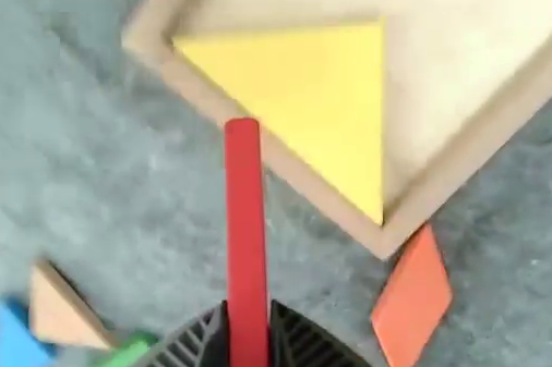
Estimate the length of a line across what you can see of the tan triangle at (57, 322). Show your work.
Actual size: about 2.5 cm
Endpoints: (40, 340), (82, 299)
Apparent size = sqrt((82 - 40)^2 + (340 - 299)^2) = 59 px
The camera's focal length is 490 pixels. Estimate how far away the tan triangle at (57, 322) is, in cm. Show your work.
Depth = focal length * actual size / apparent size = 490 * 2.5 / 59 = 20.8 cm
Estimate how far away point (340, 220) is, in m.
0.191
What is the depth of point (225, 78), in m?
0.171
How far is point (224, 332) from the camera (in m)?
0.117
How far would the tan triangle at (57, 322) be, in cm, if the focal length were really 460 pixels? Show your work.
Depth = focal length * actual size / apparent size = 460 * 2.5 / 59 = 19.5 cm
